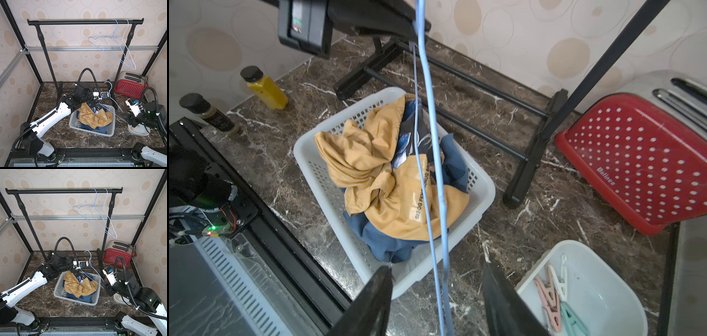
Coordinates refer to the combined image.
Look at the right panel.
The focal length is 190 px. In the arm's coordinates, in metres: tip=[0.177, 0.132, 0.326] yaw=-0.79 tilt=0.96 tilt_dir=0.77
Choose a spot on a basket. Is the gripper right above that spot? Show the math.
Basket: at (302, 154)
Spot straight below the gripper: (435, 276)
Error right in the image ≈ -0.266 m
Error up in the image ≈ 0.195 m
Image right, in the arm's axes = (cos(yaw), sin(yaw)) = (cos(-0.79), sin(-0.79)) = (0.704, -0.710)
Image up, in the arm's axes = (-sin(yaw), cos(yaw)) = (0.710, 0.704)
Move = error right · image right + error up · image up = -0.266 · (0.704, -0.710) + 0.195 · (0.710, 0.704) = (-0.049, 0.326) m
Target = tip + move = (0.177, 0.132) + (-0.049, 0.326) = (0.128, 0.458) m
Length of the move = √((-0.049)² + 0.326²) = 0.330 m
Lined up (within 0.02 m)? 0.330 ≥ 0.02, so no
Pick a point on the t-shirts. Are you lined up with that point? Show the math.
T-shirts: at (372, 162)
Spot straight below the gripper: (435, 276)
Error right in the image ≈ -0.105 m
Error up in the image ≈ 0.149 m
Image right, in the arm's axes = (cos(yaw), sin(yaw)) = (cos(-0.79), sin(-0.79)) = (0.704, -0.710)
Image up, in the arm's axes = (-sin(yaw), cos(yaw)) = (0.710, 0.704)
Move = error right · image right + error up · image up = -0.105 · (0.704, -0.710) + 0.149 · (0.710, 0.704) = (0.032, 0.179) m
Target = tip + move = (0.177, 0.132) + (0.032, 0.179) = (0.209, 0.311) m
Length of the move = √(0.032² + 0.179²) = 0.182 m
Lined up (within 0.02 m)? 0.182 ≥ 0.02, so no
